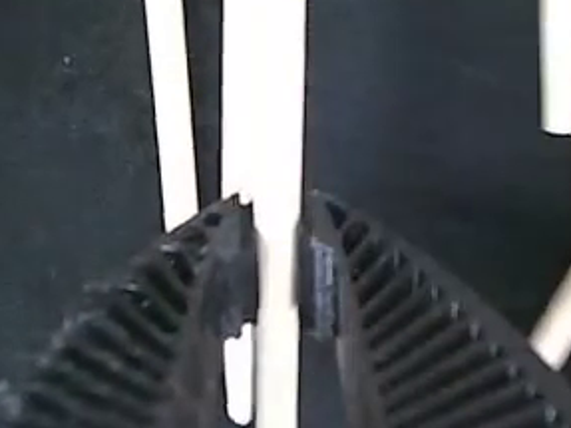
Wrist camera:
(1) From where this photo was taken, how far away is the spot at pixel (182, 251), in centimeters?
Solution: 11.7
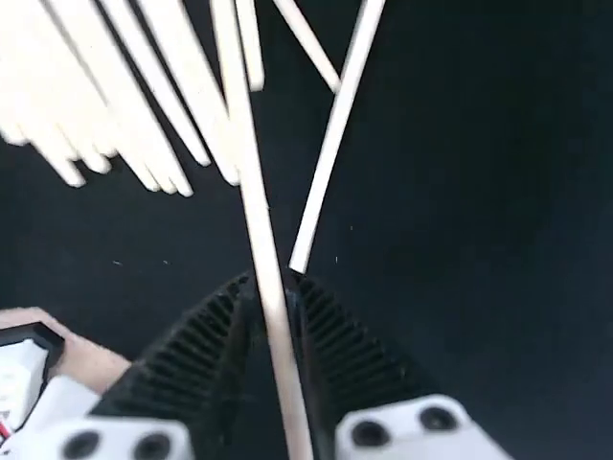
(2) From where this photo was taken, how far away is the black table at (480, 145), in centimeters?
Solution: 17.5
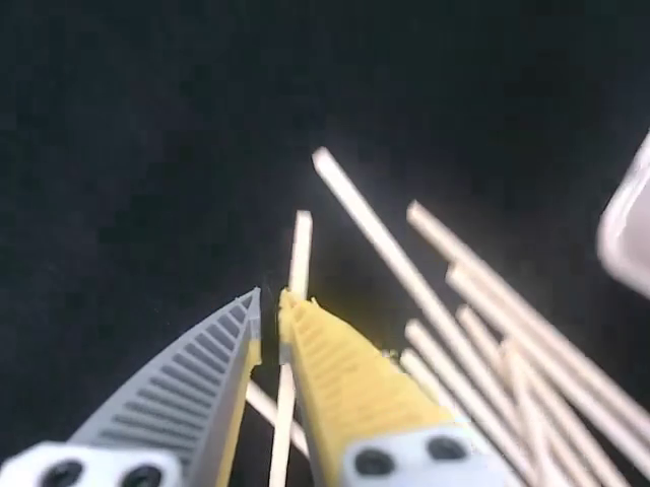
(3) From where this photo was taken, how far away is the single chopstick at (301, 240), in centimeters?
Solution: 15.5
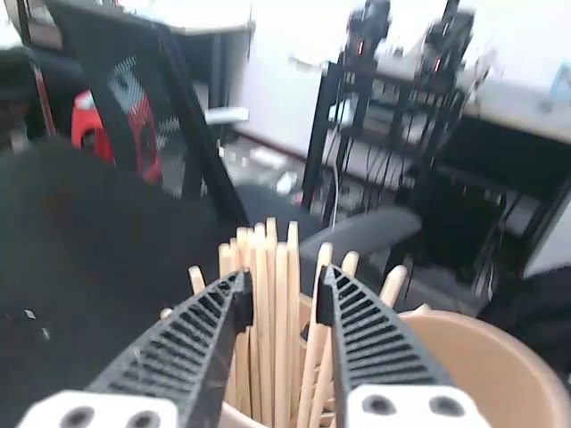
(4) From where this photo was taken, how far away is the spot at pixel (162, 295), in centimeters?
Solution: 40.6
